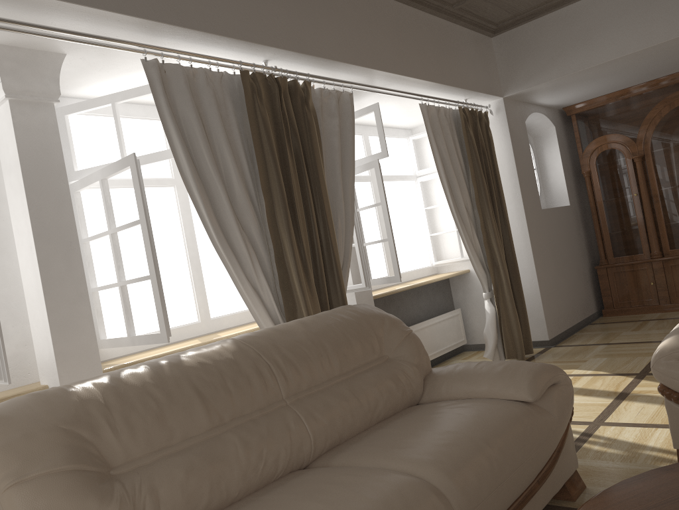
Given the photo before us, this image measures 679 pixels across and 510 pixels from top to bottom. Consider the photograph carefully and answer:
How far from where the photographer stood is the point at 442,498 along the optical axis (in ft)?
5.38

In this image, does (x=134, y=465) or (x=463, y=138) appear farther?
(x=463, y=138)

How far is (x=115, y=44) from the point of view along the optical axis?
2.75 meters

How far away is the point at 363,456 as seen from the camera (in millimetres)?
1911

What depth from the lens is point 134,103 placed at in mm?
3635

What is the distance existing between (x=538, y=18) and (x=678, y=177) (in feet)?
7.18

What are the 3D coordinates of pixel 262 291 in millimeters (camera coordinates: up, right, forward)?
(-189, -404, 3079)

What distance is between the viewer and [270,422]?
6.33ft

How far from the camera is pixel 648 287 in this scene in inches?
238

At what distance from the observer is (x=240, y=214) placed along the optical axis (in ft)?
10.1

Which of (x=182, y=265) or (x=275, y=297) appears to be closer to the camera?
(x=275, y=297)

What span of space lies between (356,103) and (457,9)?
1093mm

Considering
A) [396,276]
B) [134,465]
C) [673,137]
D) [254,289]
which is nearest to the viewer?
[134,465]

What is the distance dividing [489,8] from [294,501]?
436 centimetres

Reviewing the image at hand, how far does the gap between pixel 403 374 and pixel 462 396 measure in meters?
0.25

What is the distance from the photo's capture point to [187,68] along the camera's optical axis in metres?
2.92

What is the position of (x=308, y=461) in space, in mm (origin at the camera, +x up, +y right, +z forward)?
(-699, -107, 1996)

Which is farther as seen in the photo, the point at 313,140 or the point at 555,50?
the point at 555,50

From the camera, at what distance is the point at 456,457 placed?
1.80 m

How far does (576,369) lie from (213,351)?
3222 millimetres

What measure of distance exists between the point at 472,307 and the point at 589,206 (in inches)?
83.5

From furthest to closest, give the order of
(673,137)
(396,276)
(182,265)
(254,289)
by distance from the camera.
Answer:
(673,137)
(396,276)
(182,265)
(254,289)

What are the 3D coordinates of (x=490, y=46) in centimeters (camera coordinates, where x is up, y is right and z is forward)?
(188, 136, 531)
